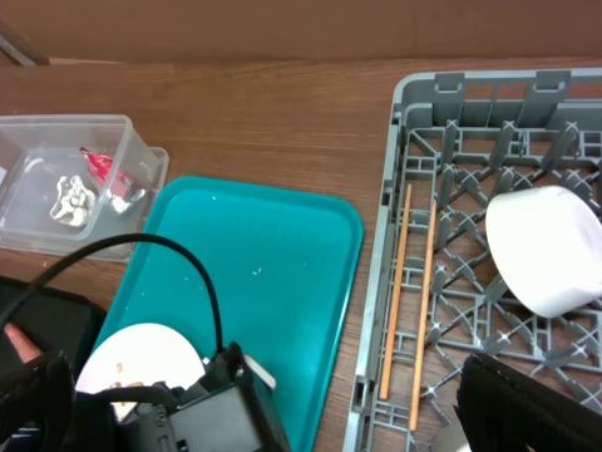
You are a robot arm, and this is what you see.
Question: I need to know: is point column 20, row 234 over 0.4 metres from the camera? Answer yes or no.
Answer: yes

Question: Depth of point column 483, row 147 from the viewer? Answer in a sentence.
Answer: The camera is separated from point column 483, row 147 by 0.501 metres.

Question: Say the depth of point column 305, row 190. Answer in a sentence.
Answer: Seen from the camera, point column 305, row 190 lies at a depth of 0.549 metres.

